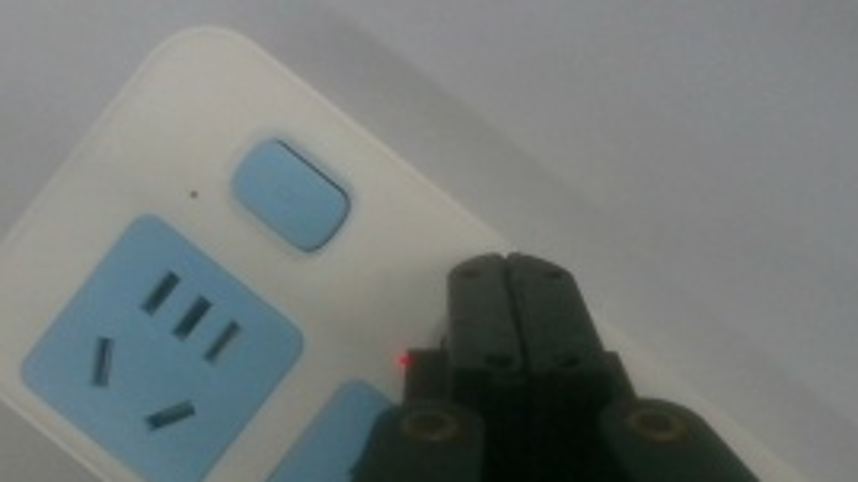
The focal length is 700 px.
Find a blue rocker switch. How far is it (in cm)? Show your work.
Pixel: (288, 196)
Edge pixels: (245, 155), (334, 233)
Size in the image = √((334 - 245)² + (233 - 155)²) = 118 px
Actual size ≈ 1.8 cm
Depth = focal length × actual size / size in the image = 700 × 1.8 / 118 = 10.7 cm
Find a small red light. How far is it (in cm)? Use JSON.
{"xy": [403, 359], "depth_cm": 10.7}
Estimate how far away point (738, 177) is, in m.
0.140
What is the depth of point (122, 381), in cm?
10.9
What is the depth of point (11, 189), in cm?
13.7
